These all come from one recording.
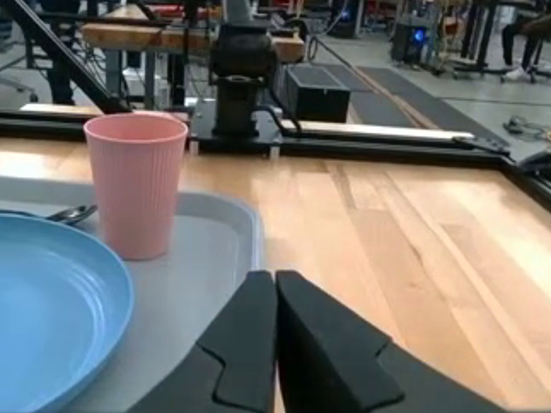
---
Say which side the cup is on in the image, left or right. Left
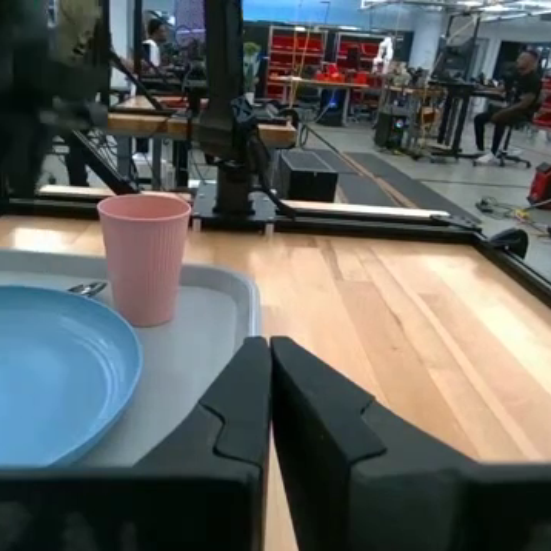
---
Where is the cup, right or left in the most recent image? Left
